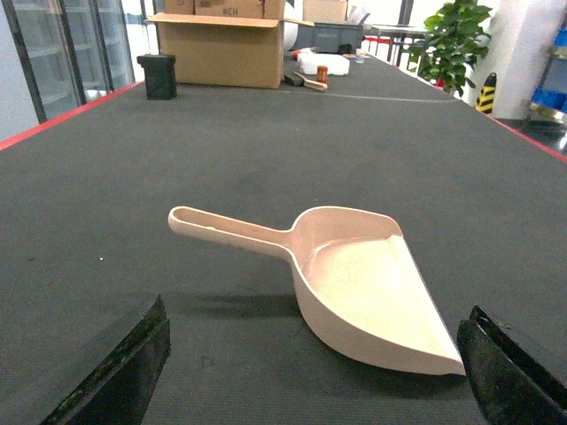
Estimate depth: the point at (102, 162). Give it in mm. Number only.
725
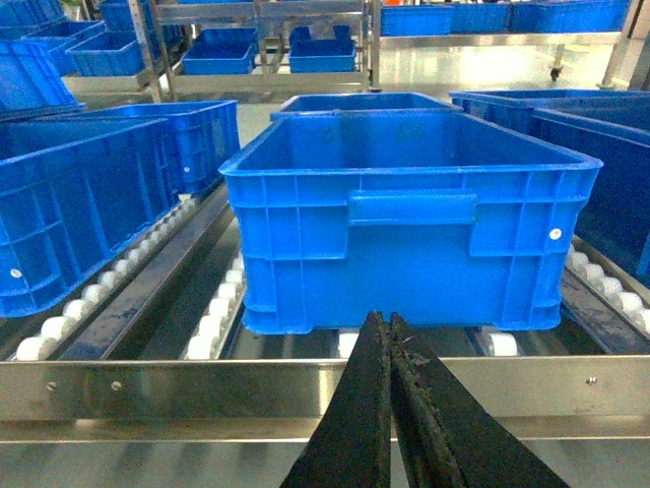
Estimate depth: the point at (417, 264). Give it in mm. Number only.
375
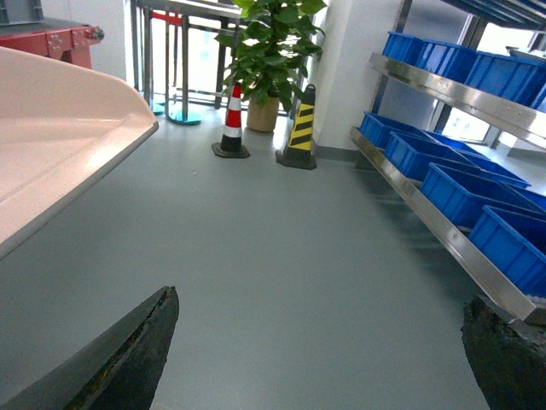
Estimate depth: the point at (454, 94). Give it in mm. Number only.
1657
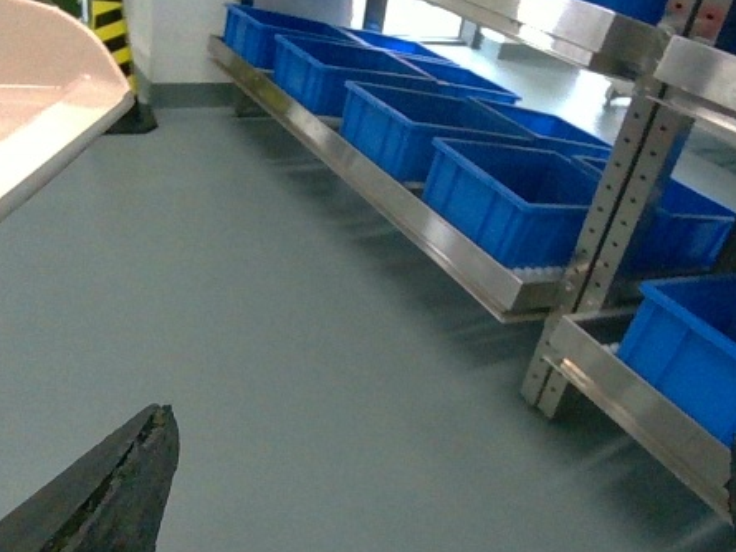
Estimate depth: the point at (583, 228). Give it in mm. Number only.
1404
